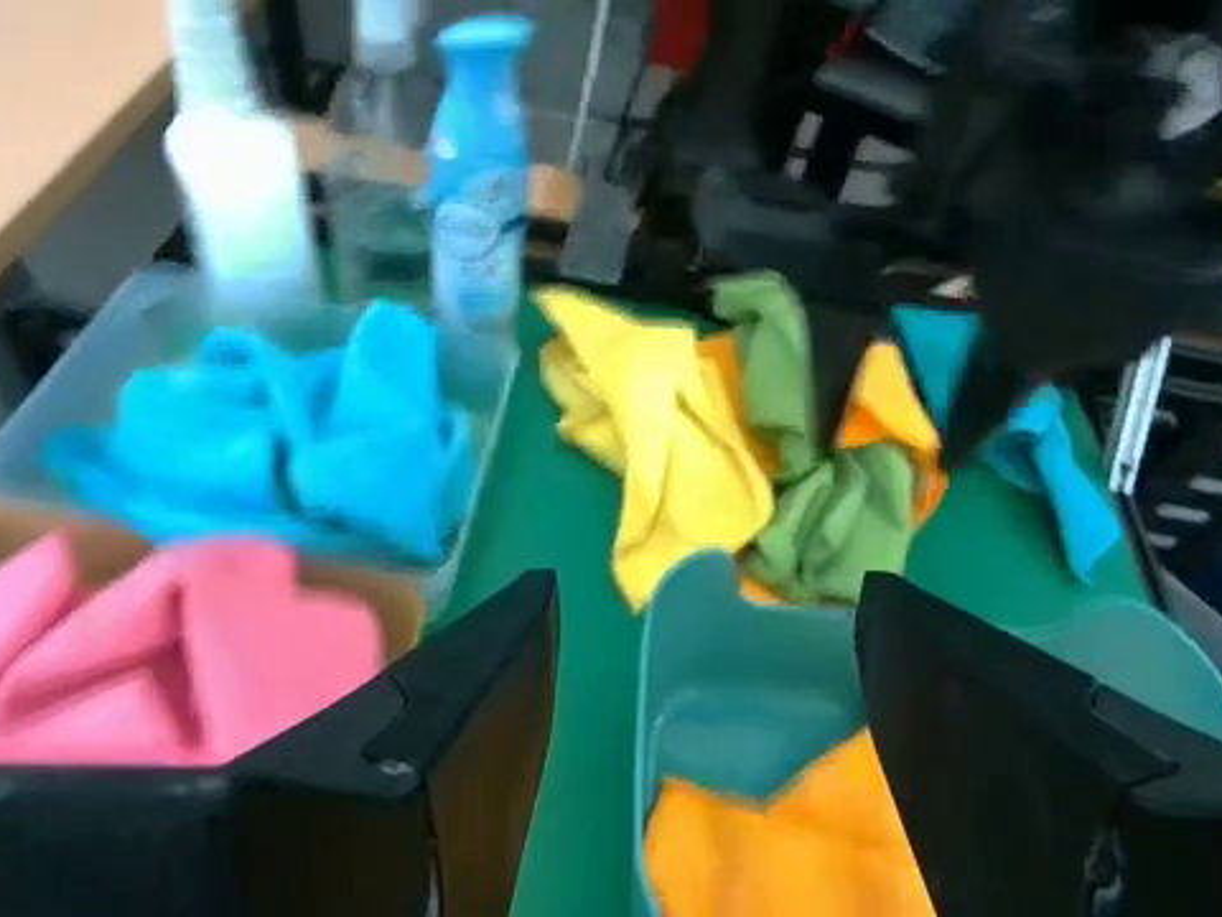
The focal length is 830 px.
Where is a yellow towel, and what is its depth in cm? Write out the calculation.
Pixel: (632, 383)
Opposite edges: (585, 452), (725, 397)
Size in pixels = sqrt((725 - 585)^2 + (452 - 397)^2) = 150 px
Physical size: about 10.1 cm
Distance = focal length * physical size / size in pixels = 830 * 10.1 / 150 = 55.9 cm
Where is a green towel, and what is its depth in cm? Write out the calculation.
Pixel: (841, 531)
Opposite edges: (768, 585), (916, 476)
Size in pixels = sqrt((916 - 768)^2 + (585 - 476)^2) = 184 px
Physical size: about 11.2 cm
Distance = focal length * physical size / size in pixels = 830 * 11.2 / 184 = 50.5 cm
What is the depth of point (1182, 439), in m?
0.702
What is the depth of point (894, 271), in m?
0.265
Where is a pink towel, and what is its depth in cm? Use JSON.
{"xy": [161, 671], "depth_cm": 34.5}
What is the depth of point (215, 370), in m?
0.437
